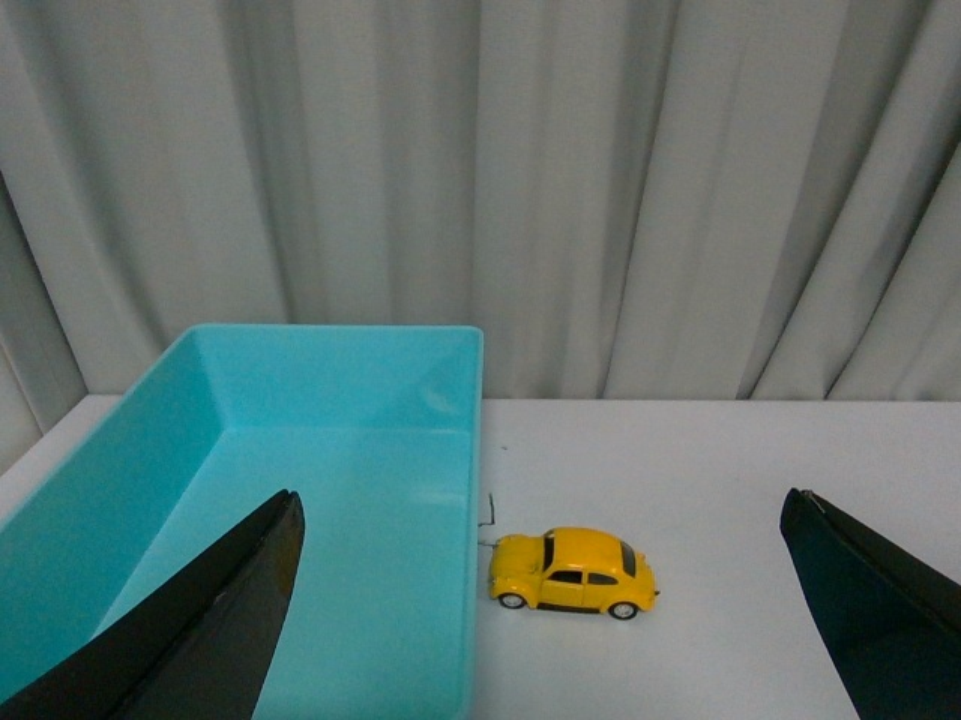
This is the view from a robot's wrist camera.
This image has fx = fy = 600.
the yellow beetle toy at pixel (571,572) fingertip range: 29 centimetres
